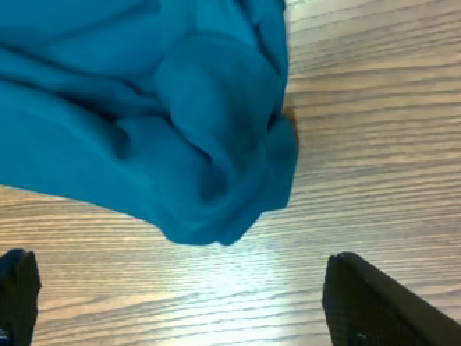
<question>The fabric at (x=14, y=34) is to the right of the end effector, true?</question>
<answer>no</answer>
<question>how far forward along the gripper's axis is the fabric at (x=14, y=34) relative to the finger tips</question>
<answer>around 10.7 in</answer>
